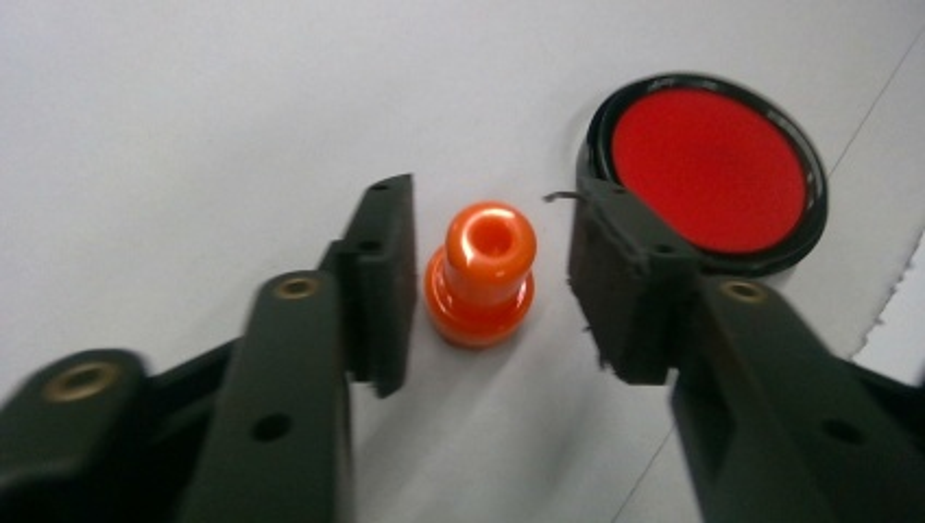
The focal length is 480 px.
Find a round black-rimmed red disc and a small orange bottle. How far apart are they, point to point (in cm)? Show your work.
Round black-rimmed red disc: at (692, 140), depth ≈ 13.5 cm
Small orange bottle: at (476, 277), depth ≈ 8.6 cm
Difference across the image ≈ 7.3 cm
Depth difference = 13.5 - 8.6 = 4.9 cm
Straight-line distance = sqrt(difference across the image^2 + depth difference^2) = sqrt(7.3^2 + 4.9^2) = 8.8 cm
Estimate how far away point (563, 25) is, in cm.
16.8
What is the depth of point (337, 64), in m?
0.15
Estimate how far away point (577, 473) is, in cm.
10.7
